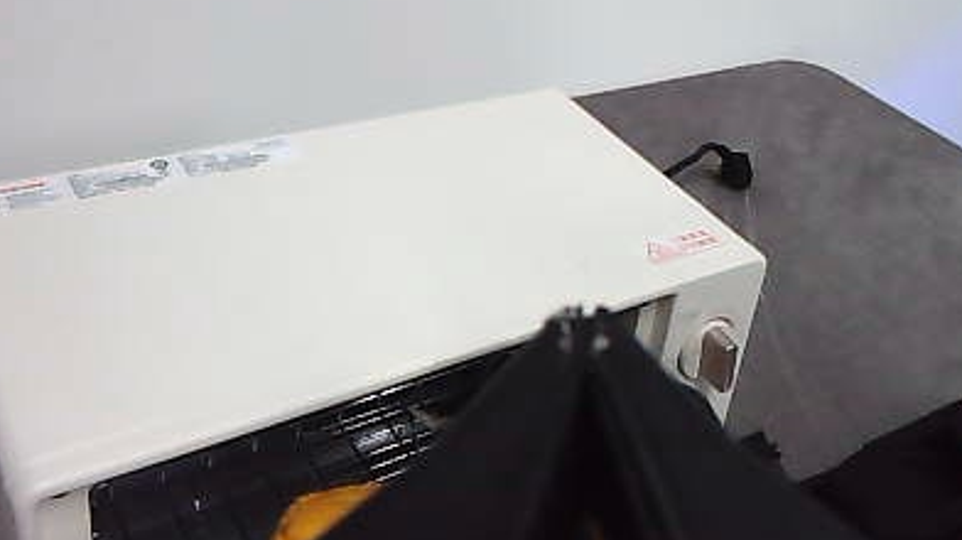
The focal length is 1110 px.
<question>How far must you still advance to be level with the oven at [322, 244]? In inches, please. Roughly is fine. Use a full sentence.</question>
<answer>To be level with the oven at [322, 244], the gripper must still advance 14 inches.</answer>
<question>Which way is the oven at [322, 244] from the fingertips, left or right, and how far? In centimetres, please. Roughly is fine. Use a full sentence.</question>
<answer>The lateral move that lines the hand up with the oven at [322, 244] is 12 centimetres left.</answer>
